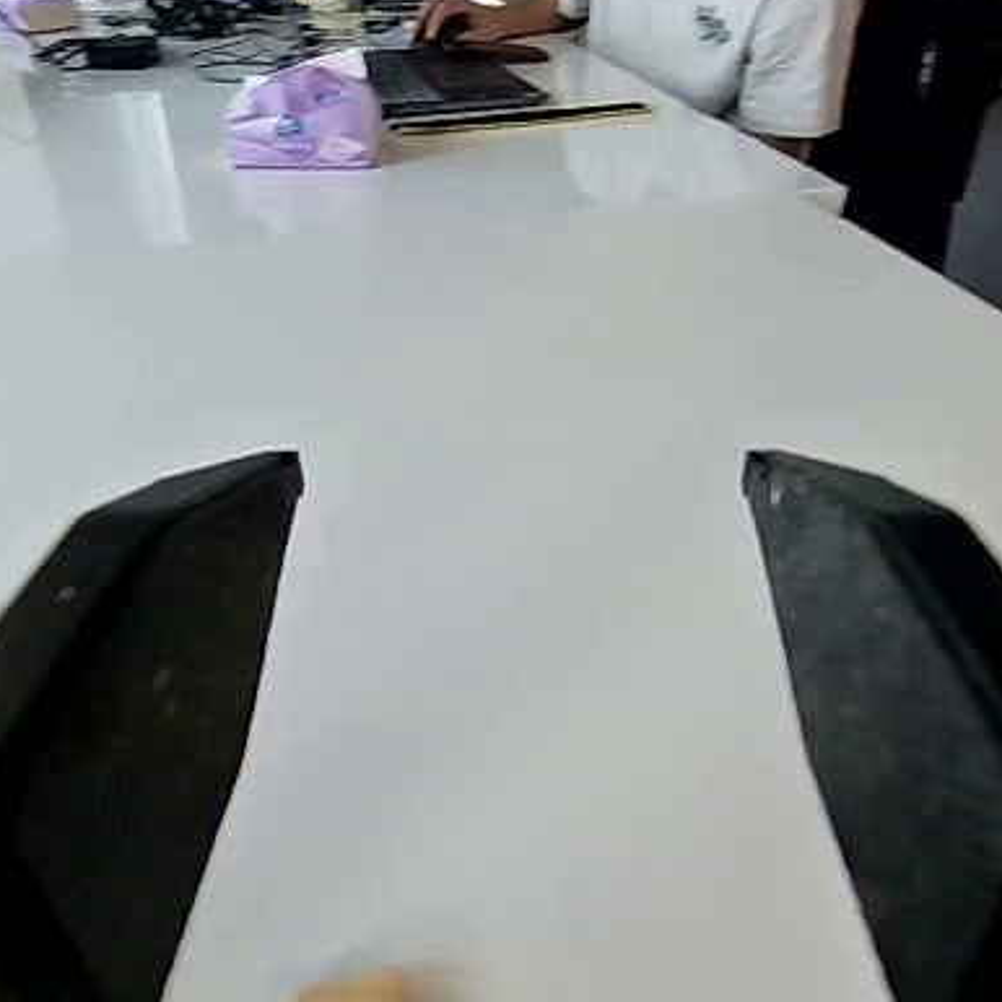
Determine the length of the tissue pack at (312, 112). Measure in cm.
11.8
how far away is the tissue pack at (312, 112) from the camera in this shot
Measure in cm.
62.6
